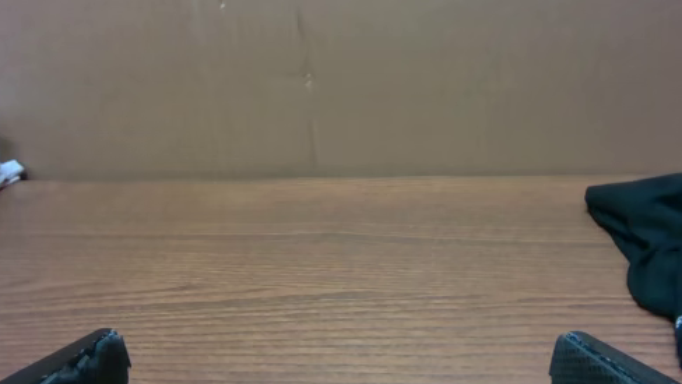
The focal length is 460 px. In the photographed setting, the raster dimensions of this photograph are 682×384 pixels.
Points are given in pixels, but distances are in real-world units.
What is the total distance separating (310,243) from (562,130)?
358mm

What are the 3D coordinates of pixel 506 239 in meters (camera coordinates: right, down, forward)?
(0.173, 0.049, 0.473)

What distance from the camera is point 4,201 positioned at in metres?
0.67

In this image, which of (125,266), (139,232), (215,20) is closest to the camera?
(125,266)

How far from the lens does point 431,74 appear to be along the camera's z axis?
0.58 m

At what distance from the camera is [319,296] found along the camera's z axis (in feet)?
1.35

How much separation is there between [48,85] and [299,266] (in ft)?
1.67

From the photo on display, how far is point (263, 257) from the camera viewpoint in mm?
478

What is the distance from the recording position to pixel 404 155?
2.080ft

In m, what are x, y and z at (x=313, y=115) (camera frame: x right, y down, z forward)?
(-0.038, -0.107, 0.629)

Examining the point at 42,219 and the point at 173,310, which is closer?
the point at 173,310

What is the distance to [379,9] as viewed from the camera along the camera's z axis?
0.56 meters

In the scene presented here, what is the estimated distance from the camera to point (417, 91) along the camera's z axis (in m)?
0.59

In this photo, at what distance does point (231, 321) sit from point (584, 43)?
0.50 m

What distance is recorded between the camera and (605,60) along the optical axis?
0.54m

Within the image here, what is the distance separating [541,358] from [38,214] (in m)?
0.64

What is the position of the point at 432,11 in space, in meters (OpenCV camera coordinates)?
(0.111, -0.218, 0.546)

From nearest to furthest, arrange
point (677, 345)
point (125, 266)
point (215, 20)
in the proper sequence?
point (677, 345) → point (125, 266) → point (215, 20)

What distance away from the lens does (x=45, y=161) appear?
0.74 metres

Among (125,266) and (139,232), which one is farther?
(139,232)

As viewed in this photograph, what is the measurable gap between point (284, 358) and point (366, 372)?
0.211ft

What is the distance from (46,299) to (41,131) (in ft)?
1.28

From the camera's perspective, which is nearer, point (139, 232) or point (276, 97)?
point (139, 232)
